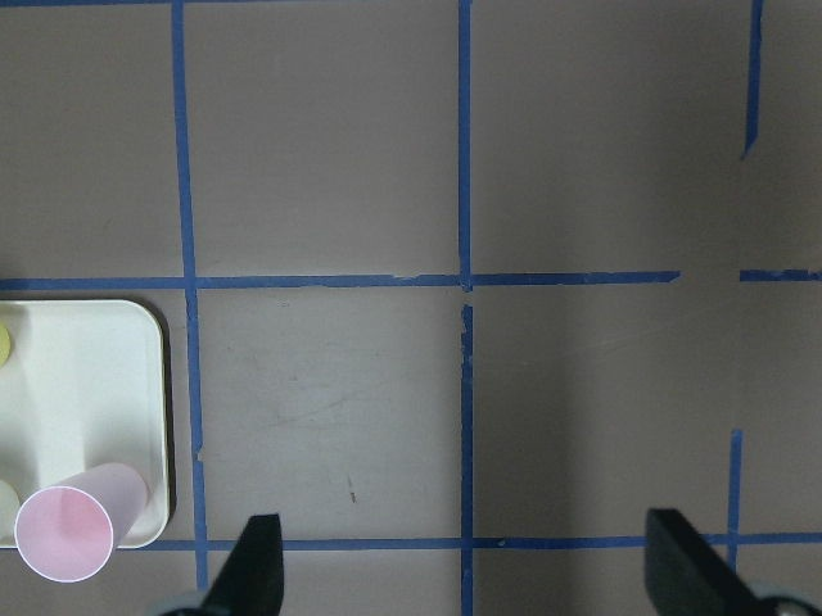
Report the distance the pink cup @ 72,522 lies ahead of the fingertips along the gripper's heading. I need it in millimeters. 299 millimeters.
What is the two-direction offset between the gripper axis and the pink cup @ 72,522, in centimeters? 29 centimeters to the left and 15 centimeters down.
